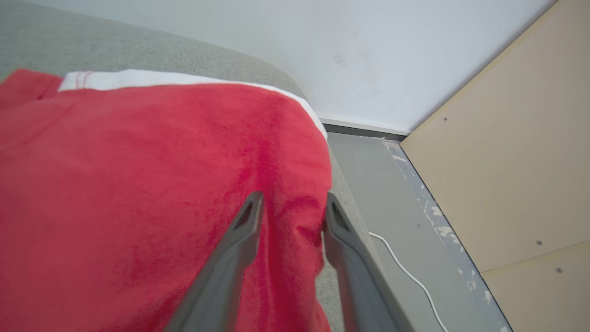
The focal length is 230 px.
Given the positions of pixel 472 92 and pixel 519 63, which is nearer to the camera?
pixel 519 63

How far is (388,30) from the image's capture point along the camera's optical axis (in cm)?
45.9

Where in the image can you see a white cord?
(405,271)

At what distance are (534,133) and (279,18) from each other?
644mm

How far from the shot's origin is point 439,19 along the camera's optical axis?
1.516 feet

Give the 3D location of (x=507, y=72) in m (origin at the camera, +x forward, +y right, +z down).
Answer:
(0.557, 0.562, -0.291)

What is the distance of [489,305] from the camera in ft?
1.86

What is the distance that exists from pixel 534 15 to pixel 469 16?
0.567ft

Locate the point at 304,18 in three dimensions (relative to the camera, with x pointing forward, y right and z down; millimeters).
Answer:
(405, 21, -303)

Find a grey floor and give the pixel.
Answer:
[368, 184]

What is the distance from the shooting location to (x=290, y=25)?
409 millimetres

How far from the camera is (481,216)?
61.3 centimetres

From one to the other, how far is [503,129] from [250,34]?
669mm

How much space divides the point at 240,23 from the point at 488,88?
66.6cm

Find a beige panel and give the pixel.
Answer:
[507, 162]

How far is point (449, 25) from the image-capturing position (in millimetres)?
476

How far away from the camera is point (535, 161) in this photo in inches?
20.05

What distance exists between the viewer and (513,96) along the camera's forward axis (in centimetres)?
55.2
